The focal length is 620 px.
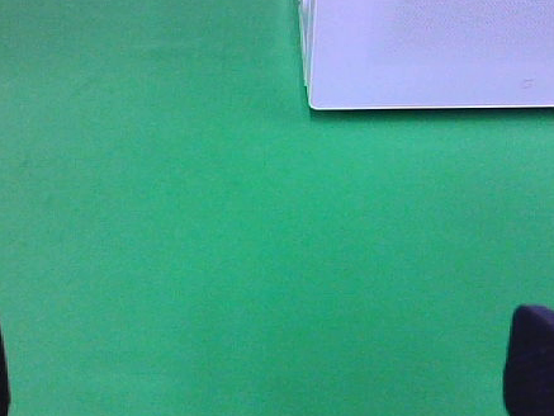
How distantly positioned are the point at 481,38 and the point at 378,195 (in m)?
0.143

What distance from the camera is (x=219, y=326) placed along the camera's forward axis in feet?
1.360

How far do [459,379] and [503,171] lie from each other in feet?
0.612

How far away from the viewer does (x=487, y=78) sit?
51.1 cm

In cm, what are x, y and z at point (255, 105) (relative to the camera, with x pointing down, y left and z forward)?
(-9.2, 1.9, 55.9)

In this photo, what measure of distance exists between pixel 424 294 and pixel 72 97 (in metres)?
0.361

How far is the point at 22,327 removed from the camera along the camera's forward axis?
41.7cm

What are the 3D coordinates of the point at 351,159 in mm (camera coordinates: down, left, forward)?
(-40, -61, 513)

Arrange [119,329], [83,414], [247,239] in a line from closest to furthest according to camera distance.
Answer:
[83,414], [119,329], [247,239]

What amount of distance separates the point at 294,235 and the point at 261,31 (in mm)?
266

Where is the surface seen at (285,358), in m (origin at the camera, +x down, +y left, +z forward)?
(0.095, -0.006, 0.399)

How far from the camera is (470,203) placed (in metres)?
0.479

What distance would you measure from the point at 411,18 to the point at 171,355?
0.973 ft

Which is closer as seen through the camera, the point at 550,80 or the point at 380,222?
the point at 380,222

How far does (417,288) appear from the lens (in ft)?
1.412

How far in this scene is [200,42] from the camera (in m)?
0.624

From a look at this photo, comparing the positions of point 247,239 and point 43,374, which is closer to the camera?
point 43,374

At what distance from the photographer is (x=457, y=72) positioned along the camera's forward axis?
506mm

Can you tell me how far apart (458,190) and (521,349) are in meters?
0.383

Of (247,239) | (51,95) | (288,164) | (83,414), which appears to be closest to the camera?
(83,414)

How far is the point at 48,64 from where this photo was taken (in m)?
0.608

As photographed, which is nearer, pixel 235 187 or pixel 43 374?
pixel 43 374

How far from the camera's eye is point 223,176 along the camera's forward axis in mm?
503
